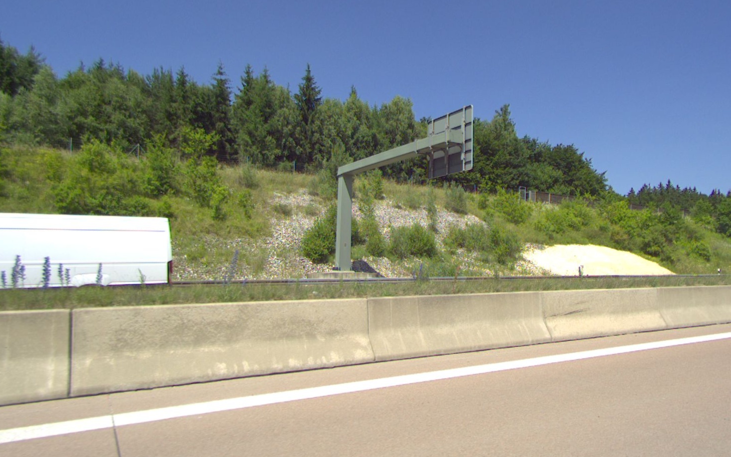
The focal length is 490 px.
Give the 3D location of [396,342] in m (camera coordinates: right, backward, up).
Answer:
(0.43, -6.75, -1.51)

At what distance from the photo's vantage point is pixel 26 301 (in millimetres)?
5129

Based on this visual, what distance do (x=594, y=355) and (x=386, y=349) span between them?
296 cm

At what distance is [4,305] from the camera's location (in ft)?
16.2

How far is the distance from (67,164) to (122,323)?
34685mm

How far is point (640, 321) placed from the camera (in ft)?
31.7

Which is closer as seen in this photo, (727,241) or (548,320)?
(548,320)

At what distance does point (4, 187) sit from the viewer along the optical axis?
98.9 ft

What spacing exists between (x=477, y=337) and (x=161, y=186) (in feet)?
113

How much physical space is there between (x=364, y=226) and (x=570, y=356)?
113ft

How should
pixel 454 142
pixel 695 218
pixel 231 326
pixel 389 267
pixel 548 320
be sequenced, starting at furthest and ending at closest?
pixel 695 218
pixel 389 267
pixel 454 142
pixel 548 320
pixel 231 326

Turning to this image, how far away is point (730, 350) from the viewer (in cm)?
739

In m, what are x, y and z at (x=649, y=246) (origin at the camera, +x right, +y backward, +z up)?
(31.76, -54.80, -1.95)

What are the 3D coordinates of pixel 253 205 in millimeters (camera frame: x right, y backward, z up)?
(-8747, -38404, 1758)

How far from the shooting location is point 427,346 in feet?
23.0

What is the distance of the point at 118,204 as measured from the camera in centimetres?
3184

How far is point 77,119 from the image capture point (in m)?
52.6

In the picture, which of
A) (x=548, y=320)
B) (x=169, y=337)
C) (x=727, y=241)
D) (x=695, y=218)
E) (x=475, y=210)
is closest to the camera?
(x=169, y=337)

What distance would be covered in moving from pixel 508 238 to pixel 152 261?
1392 inches

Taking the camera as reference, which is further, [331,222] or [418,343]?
[331,222]

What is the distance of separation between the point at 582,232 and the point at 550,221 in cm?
459

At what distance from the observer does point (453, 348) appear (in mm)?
7194
